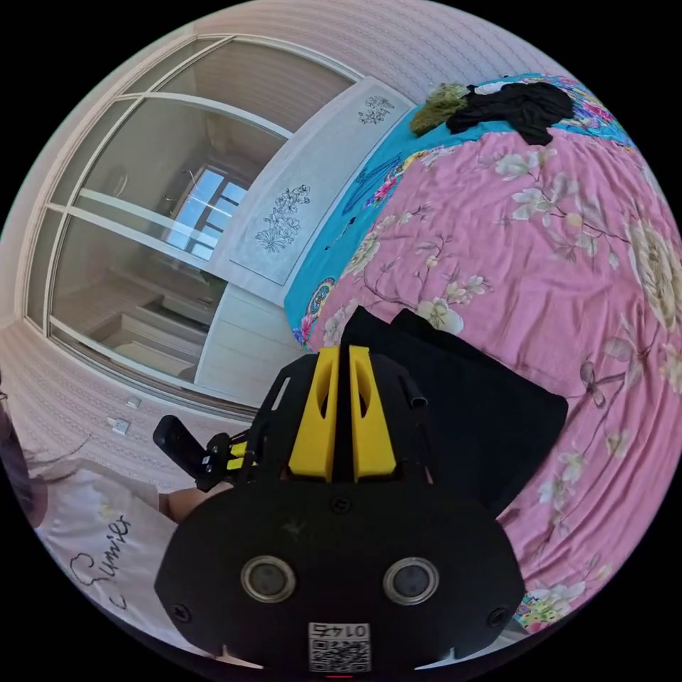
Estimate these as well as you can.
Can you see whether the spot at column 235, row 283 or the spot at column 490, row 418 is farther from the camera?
spot at column 235, row 283
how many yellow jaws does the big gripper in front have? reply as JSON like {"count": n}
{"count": 2}
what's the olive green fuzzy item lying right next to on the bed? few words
a crumpled black cloth
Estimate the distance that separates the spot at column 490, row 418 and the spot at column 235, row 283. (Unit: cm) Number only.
130.9
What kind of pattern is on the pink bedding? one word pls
floral
